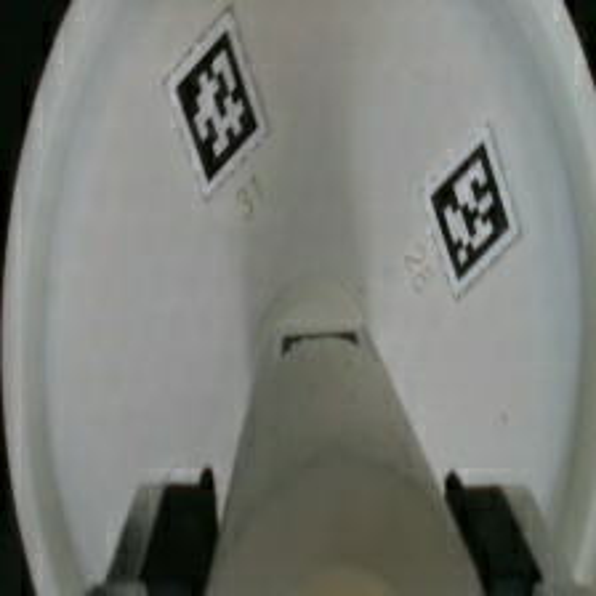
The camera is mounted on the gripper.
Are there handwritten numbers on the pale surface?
Yes, numbers are handwritten on it.
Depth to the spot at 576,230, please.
146 mm.
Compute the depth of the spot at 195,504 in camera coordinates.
82 mm.
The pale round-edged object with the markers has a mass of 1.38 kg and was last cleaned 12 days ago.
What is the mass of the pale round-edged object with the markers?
1.38 kg
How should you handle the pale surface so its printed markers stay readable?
Avoid scraping or covering the markers.
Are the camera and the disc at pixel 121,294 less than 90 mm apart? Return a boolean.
False
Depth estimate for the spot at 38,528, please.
143 mm.
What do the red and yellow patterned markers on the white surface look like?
The markers are actually black and white, with blocky square patterns.
